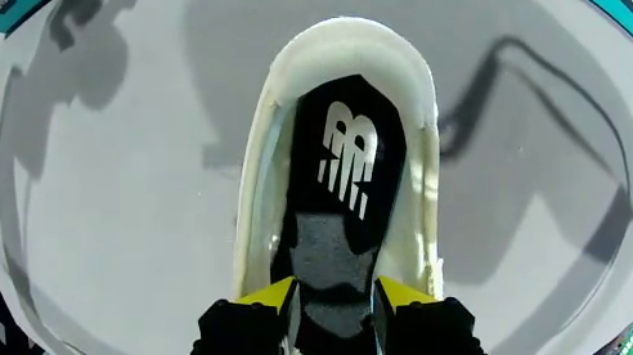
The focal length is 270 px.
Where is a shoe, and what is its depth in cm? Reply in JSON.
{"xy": [340, 170], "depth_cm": 14.4}
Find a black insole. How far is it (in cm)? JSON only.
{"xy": [349, 135], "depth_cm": 14.0}
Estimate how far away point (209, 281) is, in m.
0.198
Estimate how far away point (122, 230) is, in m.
0.187
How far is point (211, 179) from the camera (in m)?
0.183
